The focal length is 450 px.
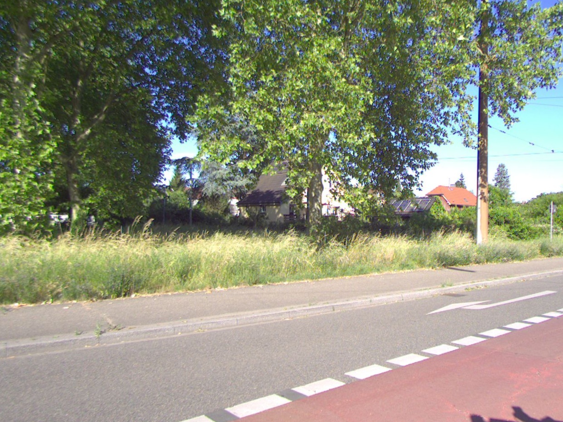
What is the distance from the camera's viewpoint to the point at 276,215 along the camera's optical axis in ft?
141

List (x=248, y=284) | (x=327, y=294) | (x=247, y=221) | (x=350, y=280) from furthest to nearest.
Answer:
1. (x=247, y=221)
2. (x=350, y=280)
3. (x=248, y=284)
4. (x=327, y=294)

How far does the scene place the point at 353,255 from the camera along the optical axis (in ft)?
41.6

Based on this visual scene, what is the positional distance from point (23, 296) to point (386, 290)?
675 cm

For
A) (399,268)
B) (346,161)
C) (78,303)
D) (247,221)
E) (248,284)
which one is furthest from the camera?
(247,221)

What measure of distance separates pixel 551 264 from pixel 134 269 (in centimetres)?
1421

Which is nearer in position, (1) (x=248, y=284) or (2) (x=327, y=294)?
(2) (x=327, y=294)

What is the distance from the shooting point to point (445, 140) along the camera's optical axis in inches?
588

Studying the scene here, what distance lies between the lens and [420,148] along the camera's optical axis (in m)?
16.1

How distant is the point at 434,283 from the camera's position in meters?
10.6

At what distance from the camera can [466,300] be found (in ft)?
29.1

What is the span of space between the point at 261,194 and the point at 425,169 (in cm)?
3040

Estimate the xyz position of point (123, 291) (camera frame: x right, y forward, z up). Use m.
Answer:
(-2.87, 8.42, -1.43)

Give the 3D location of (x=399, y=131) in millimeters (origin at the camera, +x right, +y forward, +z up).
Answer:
(4713, 17654, 3017)

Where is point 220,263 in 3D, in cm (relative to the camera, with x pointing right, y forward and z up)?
(-134, 1011, -114)

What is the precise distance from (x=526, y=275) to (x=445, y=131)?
5.15 meters

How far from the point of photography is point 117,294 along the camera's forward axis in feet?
27.4

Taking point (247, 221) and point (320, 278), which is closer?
point (320, 278)

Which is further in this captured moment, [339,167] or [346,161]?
[339,167]

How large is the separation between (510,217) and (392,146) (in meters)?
12.7

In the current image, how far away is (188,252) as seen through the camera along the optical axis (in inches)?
395

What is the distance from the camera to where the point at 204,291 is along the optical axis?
357 inches

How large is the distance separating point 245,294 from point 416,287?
400 cm
